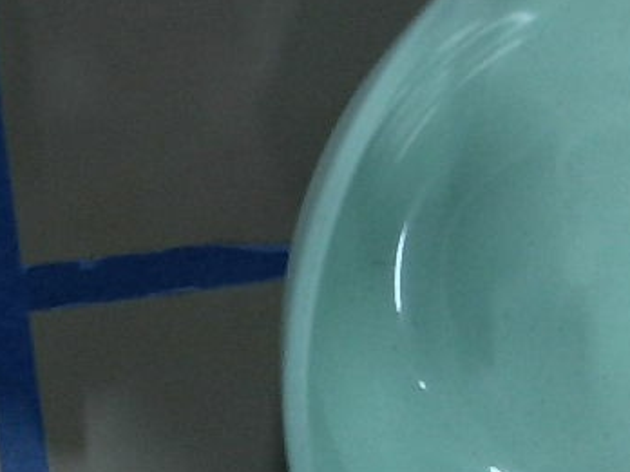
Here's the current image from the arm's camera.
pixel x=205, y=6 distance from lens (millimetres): 170
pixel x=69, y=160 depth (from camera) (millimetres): 170
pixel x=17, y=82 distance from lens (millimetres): 164
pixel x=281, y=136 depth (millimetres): 180
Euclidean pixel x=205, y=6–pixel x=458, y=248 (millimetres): 72
